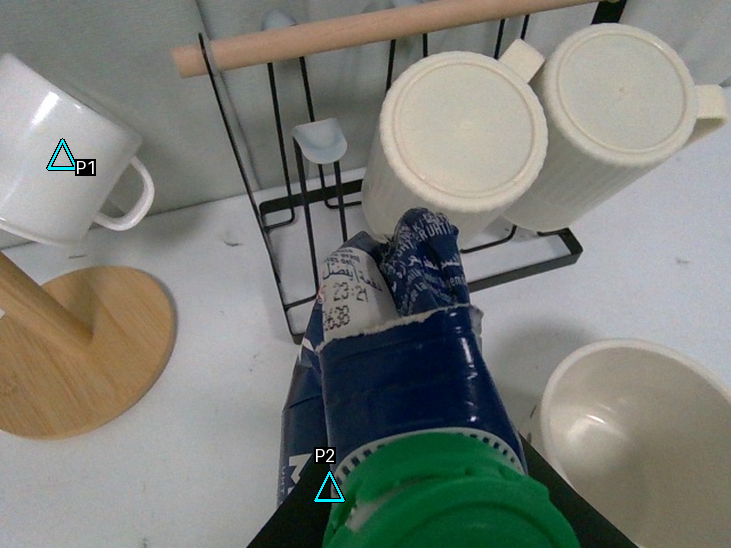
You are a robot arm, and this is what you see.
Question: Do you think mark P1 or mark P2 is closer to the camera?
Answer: Mark P2 is the nearer one.

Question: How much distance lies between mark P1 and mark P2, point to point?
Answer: ~215 millimetres

